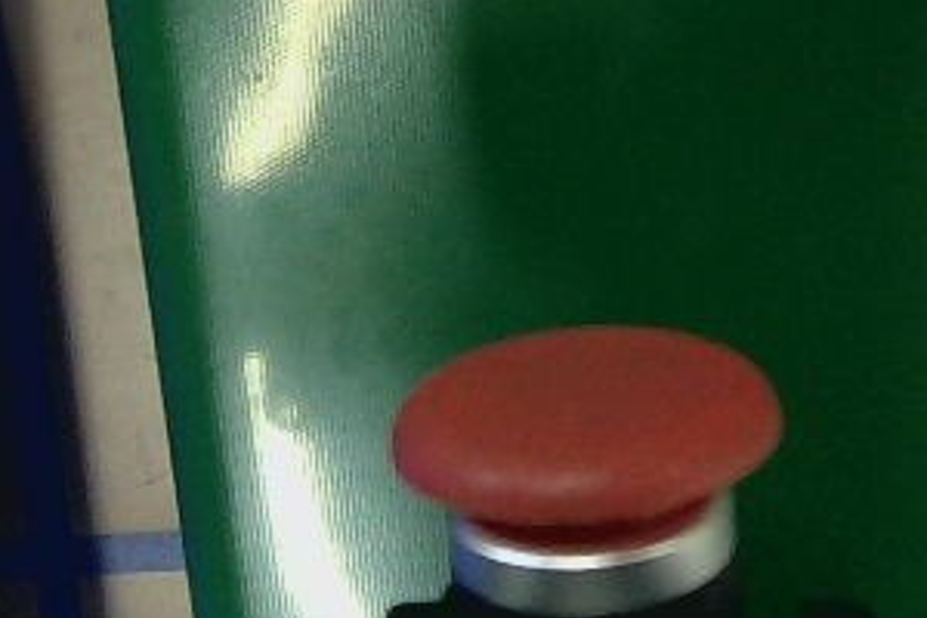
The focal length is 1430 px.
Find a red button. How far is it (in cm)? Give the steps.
Position in the image: (570, 437)
Opposite edges: (393, 437), (777, 437)
Apparent size = 777 - 393 = 384 px
Actual size ≈ 3.9 cm
Depth = focal length · actual size / apparent size = 1430 · 3.9 / 384 = 14.5 cm
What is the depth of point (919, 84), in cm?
23.9
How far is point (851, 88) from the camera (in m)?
0.24
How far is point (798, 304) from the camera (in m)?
0.25
